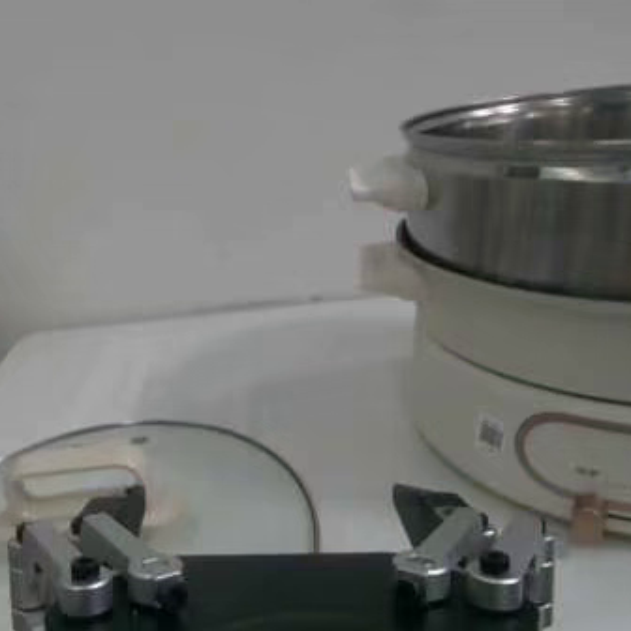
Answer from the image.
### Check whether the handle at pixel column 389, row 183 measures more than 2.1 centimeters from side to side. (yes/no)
Yes

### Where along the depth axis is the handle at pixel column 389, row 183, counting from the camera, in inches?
About 14.6 inches

